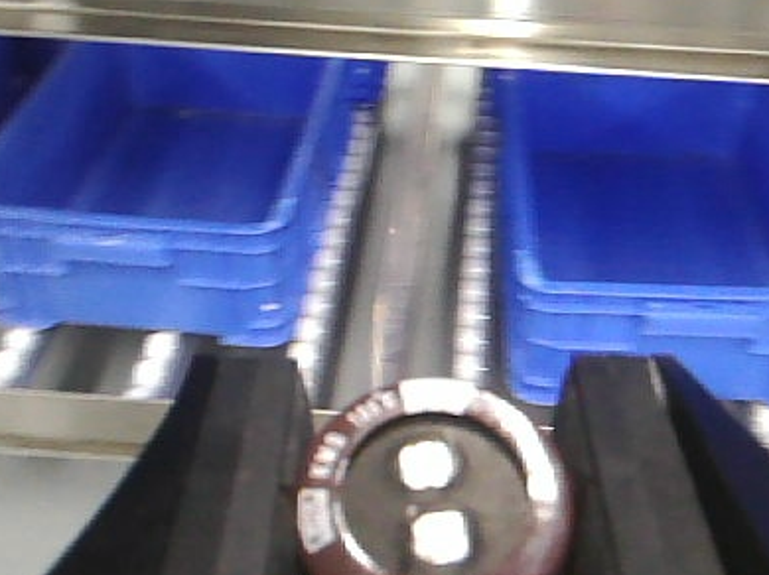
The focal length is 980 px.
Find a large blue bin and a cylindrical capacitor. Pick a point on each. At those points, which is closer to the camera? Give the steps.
Large blue bin: at (679, 223), depth: about 119.7 cm
Cylindrical capacitor: at (434, 501), depth: about 9.9 cm
Depths: 9.9 < 119.7
Closer to the camera: cylindrical capacitor
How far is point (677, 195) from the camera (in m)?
1.23
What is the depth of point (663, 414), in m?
0.10
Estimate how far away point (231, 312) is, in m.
1.02
